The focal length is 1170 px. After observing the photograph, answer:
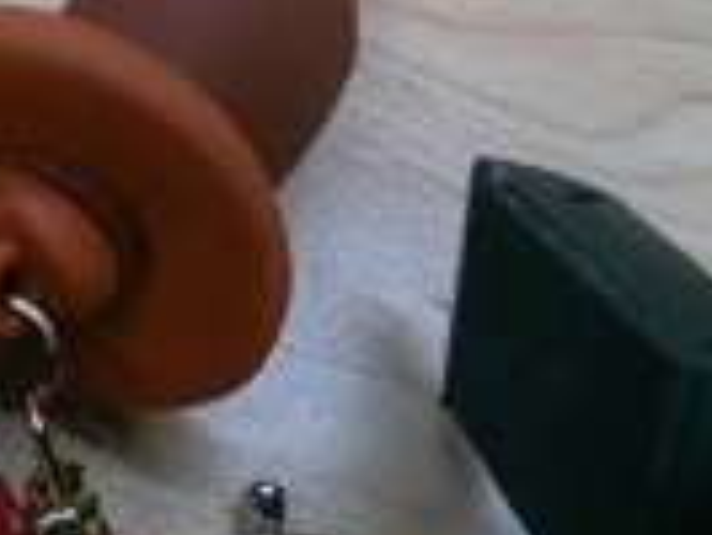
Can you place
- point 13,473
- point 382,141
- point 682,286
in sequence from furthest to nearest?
point 382,141 → point 13,473 → point 682,286

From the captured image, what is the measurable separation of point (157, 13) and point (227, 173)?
17mm

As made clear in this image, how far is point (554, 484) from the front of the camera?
8.6cm

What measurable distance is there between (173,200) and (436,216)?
0.142 feet

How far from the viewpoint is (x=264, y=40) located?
0.315ft

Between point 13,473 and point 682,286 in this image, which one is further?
point 13,473

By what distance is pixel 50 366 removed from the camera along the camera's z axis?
0.305ft

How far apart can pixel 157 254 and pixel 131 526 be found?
0.094ft

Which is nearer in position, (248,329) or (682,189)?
(248,329)

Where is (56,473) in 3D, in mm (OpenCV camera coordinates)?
(-24, 17, 93)

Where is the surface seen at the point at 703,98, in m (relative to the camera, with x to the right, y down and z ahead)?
(0.037, -0.019, 0.137)

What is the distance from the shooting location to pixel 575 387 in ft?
0.27

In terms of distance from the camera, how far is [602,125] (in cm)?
13.3

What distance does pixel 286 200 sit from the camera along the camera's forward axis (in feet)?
0.39

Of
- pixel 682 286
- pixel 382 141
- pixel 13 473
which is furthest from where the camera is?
pixel 382 141

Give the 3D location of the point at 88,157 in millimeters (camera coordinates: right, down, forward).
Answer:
(-20, -8, 85)

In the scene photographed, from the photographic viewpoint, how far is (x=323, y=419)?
0.11m

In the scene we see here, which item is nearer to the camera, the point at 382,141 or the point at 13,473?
the point at 13,473

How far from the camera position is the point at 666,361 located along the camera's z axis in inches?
2.86

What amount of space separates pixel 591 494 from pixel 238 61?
0.04 m

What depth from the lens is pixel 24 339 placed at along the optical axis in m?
0.09

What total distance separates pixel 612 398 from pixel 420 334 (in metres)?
0.04
